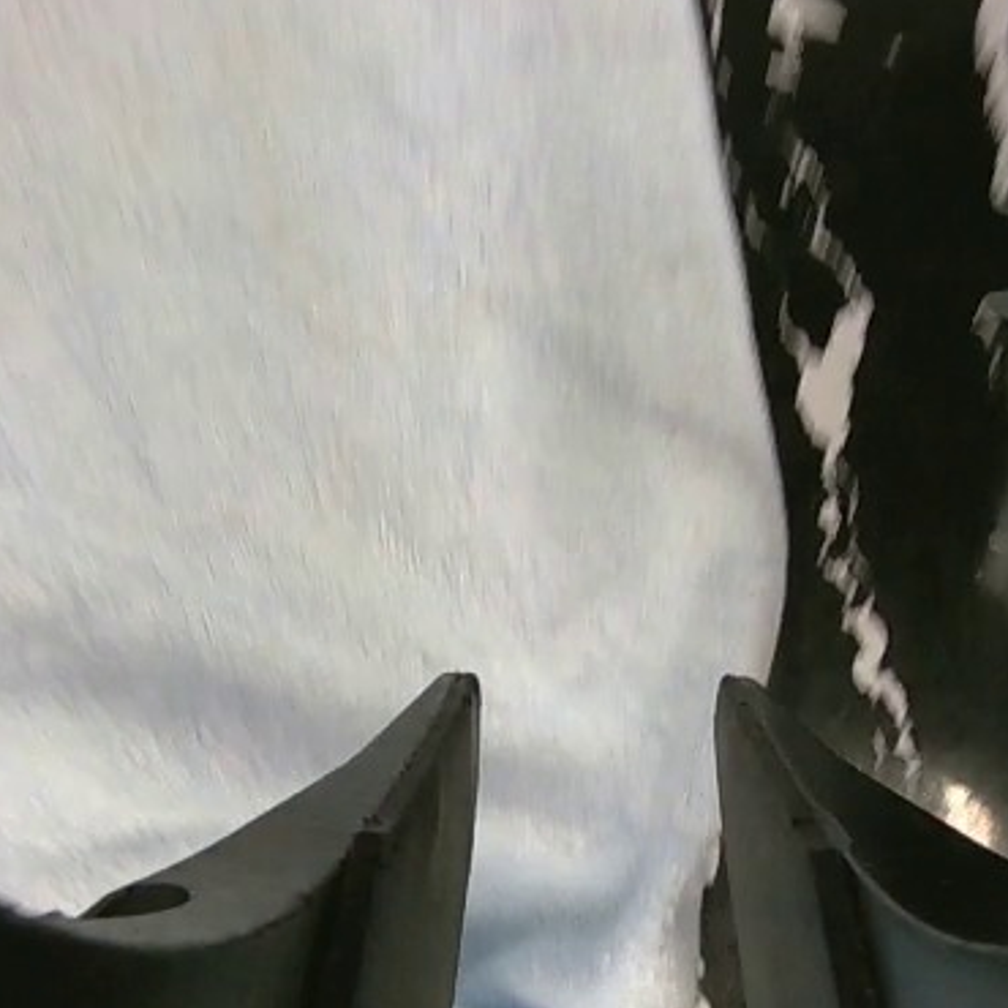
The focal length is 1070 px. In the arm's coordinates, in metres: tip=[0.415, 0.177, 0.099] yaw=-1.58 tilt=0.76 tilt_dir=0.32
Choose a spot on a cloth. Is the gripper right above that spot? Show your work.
Cloth: pixel (243, 350)
Going straight down, the gripper lands at: (714, 593)
Offset right in the picture ~ -0.110 m
Offset up in the picture ~ 0.053 m
Picture right, in the arm's axes = (cos(yaw), sin(yaw)) = (cos(-1.58), sin(-1.58)) = (-0.009, -1.000)
Picture up, in the arm's axes = (-sin(yaw), cos(yaw)) = (1.000, -0.009)
Move = offset right * picture right + offset up * picture up = -0.110 * (-0.009, -1.000) + 0.053 * (1.000, -0.009) = (0.054, 0.110) m
Target = tip + move = (0.415, 0.177) + (0.054, 0.110) = (0.469, 0.287) m
Distance to move = sqrt(0.054**2 + 0.110**2) = 0.123 m
Lined up (within 0.02 m)? 0.123 >= 0.02, so no
